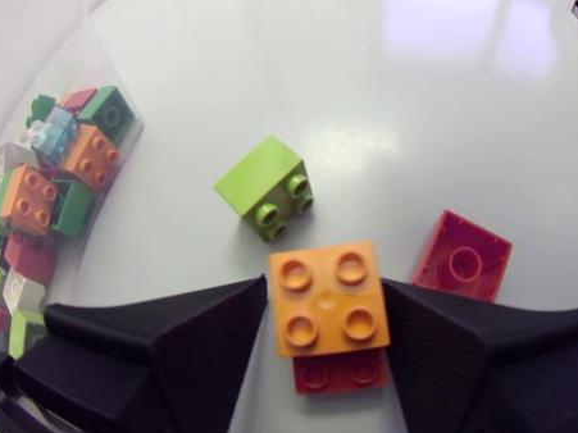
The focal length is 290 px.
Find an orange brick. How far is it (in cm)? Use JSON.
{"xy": [327, 300], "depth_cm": 7.7}
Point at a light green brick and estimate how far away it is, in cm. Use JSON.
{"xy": [267, 187], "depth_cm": 10.4}
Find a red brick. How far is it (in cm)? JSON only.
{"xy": [463, 256], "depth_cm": 9.8}
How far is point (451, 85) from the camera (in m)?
0.157
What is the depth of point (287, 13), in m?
0.209
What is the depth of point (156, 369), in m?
0.039
